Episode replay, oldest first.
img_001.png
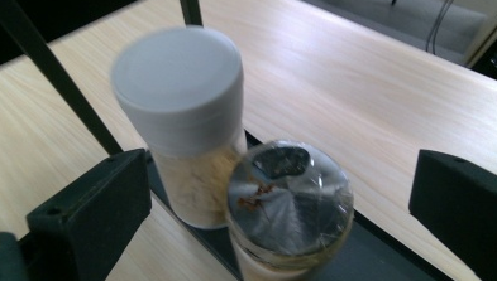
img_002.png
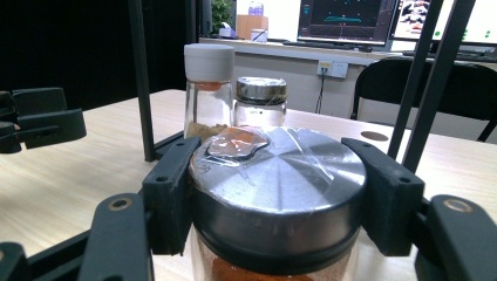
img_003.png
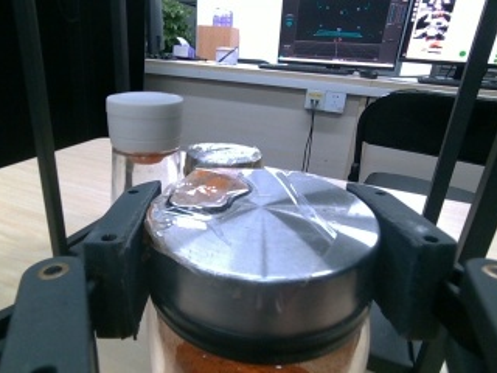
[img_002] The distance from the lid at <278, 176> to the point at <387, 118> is 165 cm.
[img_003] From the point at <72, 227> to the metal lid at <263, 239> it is 36 cm.
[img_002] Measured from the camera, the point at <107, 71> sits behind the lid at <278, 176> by 124 cm.
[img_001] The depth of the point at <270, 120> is 41 cm.
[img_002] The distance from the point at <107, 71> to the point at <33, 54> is 36 cm.
